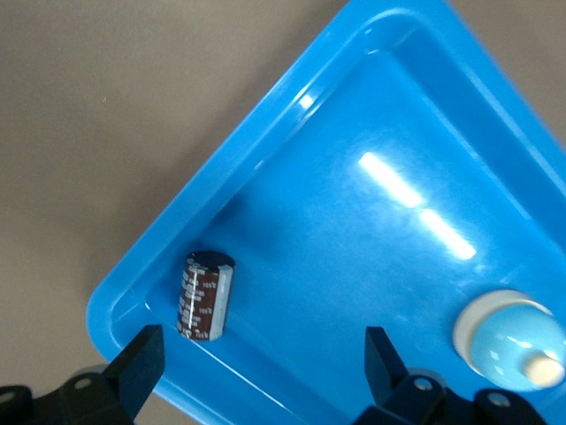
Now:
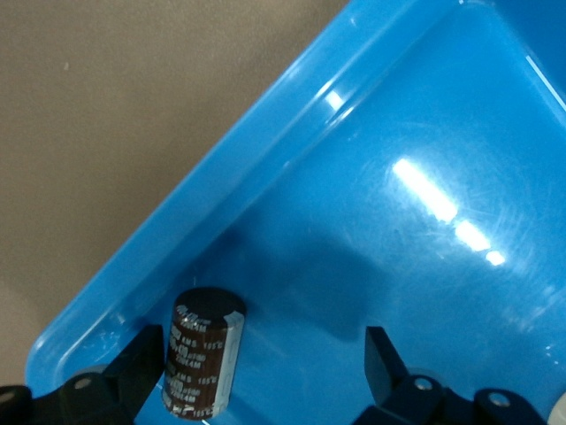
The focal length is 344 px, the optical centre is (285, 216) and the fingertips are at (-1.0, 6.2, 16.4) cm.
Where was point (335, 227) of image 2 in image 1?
[297, 203]
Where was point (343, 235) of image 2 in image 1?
[303, 208]
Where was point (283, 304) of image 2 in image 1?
[261, 258]
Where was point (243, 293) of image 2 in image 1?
[232, 253]
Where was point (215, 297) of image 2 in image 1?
[212, 255]
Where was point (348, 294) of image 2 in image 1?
[308, 249]
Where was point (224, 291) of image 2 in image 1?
[218, 253]
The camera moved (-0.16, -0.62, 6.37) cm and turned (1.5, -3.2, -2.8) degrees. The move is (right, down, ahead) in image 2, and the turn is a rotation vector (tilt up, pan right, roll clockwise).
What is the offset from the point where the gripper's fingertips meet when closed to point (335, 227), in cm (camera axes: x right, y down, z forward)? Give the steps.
Match in image 1: (297, 203)
Lens distortion: small
With the camera's turn undone = (297, 203) rotated by (-1.5, 3.2, 2.8) degrees = (317, 213)
Parallax in x = 317 - 335 = -18 px
Pixels from centre = 317 - 285 = 32 px
Depth = (focal length * move right - pixels from centre * move ahead) / parallax = (344 * (-0.16) - 32 * 6.37) / (-18) = (-55.04 - 203.84) / (-18) = -258.88 / (-18) = 14.4 cm
Right of the camera = (x - centre x) * depth / focal length = (335 - 285) * 14.4 / 344 = 2.1 cm
Down from the camera = (y - centre y) * depth / focal length = (227 - 216) * 14.4 / 344 = 0.5 cm
From the fingertips = (right, down, depth) - fingertips = (2.1, 0.5, 14.4) - (-1.0, 6.2, 16.4) = (3.1, -5.7, -2.0) cm
Between the fingers? no
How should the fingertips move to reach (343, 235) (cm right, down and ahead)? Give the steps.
Match in image 1: (303, 208)
Lens distortion: small
With the camera's turn undone = (303, 208) rotated by (-1.5, 3.2, 2.8) degrees = (322, 218)
Parallax in x = 322 - 343 = -21 px
Pixels from centre = 322 - 285 = 37 px
Depth = (focal length * move right - pixels from centre * move ahead) / parallax = (344 * (-0.16) - 37 * 6.37) / (-21) = (-55.04 - 235.69) / (-21) = -290.73 / (-21) = 13.8 cm
Right of the camera = (x - centre x) * depth / focal length = (343 - 285) * 13.8 / 344 = 2.3 cm
Down from the camera = (y - centre y) * depth / focal length = (235 - 216) * 13.8 / 344 = 0.8 cm
From the fingertips = (right, down, depth) - fingertips = (2.3, 0.8, 13.8) - (-1.0, 6.2, 16.4) = (3.3, -5.4, -2.6) cm
Between the fingers? no
